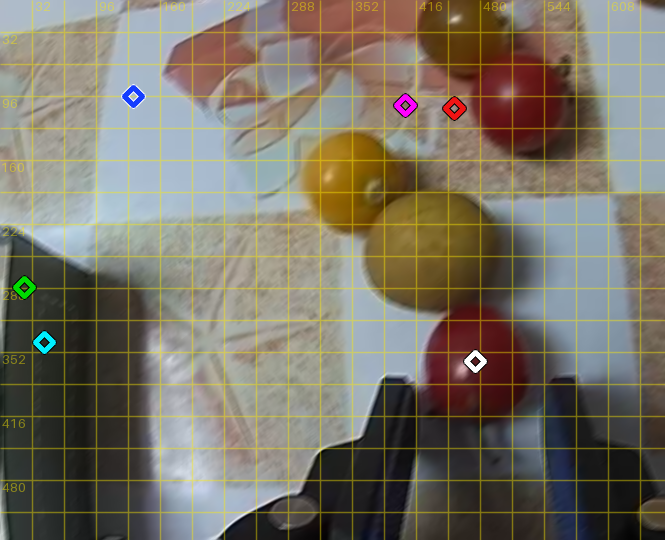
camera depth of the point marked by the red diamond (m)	0.148
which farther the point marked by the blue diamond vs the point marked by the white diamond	point marked by the blue diamond
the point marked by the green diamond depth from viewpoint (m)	0.120
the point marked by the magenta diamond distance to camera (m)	0.149
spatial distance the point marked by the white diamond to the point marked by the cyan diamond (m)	0.092
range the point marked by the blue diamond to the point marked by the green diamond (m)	0.065
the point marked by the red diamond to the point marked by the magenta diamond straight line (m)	0.012
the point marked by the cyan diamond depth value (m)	0.126
